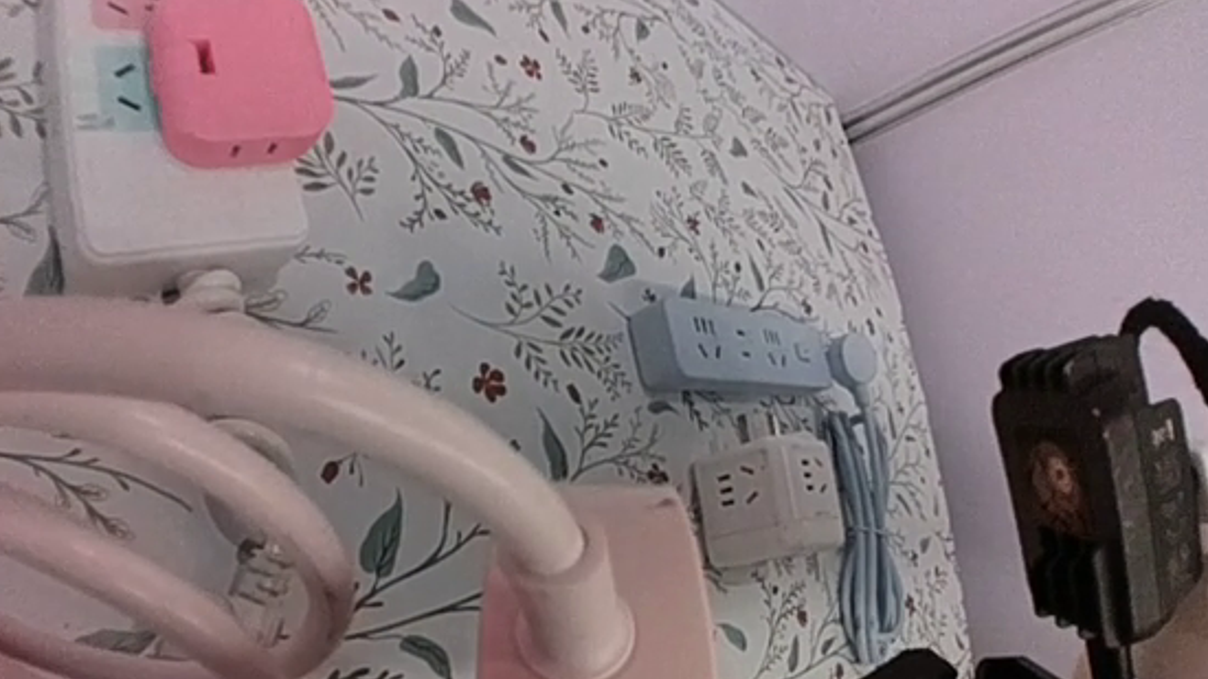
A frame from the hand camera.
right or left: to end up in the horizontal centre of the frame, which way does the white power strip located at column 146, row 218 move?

Right

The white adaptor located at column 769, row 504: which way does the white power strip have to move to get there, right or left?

Right

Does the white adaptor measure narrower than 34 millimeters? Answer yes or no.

No

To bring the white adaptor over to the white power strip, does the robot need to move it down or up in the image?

Up

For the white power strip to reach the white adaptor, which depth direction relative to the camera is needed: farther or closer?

Farther

